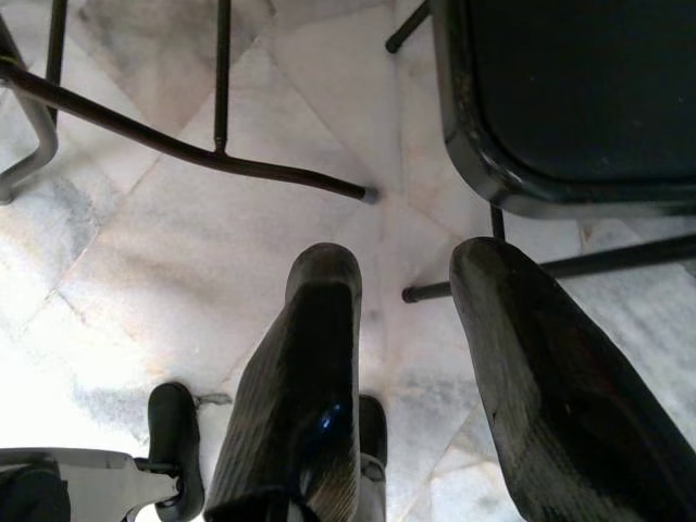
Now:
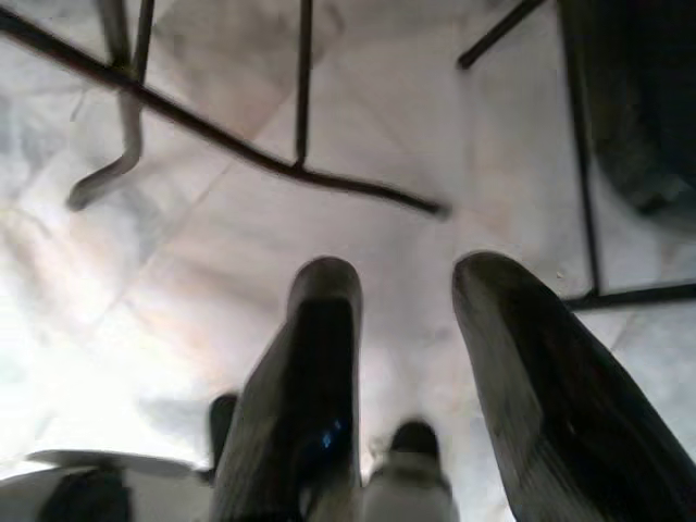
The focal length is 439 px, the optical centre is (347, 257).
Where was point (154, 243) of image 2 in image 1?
[86, 235]
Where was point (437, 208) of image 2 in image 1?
[366, 191]
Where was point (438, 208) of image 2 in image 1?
[367, 191]
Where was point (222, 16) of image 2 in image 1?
[149, 0]
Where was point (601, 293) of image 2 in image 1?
hidden
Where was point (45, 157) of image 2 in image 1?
out of view
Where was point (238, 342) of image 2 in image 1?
[174, 330]
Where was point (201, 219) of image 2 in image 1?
[133, 209]
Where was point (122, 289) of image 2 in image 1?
[55, 283]
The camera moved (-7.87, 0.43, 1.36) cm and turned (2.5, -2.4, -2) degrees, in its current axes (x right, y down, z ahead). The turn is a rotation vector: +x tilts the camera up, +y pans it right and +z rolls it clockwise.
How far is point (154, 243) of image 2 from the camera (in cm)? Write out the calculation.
Match in image 1: (86, 235)
Lens distortion: small
Without the rotation = (86, 235) rotated by (-2.5, 2.4, 2) degrees = (111, 246)
Shift in x = 111 − 154 = -43 px
Pixels from centre = 111 − 347 = -236 px
Depth = (focal length × move right − pixels from centre × move ahead) ÷ shift = (439 × (-7.87) − (-236) × 1.36) ÷ (-43) = (-3454.93 − (-320.96)) ÷ (-43) = -3133.97 ÷ (-43) = 72.9 cm
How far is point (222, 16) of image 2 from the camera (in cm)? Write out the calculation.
Match in image 1: (149, 0)
Lens distortion: small
Without the rotation = (149, 0) rotated by (-2.5, 2.4, 2) degrees = (183, 23)
Shift in x = 183 − 222 = -39 px
Pixels from centre = 183 − 347 = -164 px
Depth = (focal length × move right − pixels from centre × move ahead) ÷ shift = (439 × (-7.87) − (-164) × 1.36) ÷ (-39) = (-3454.93 − (-223.04)) ÷ (-39) = -3231.89 ÷ (-39) = 82.9 cm
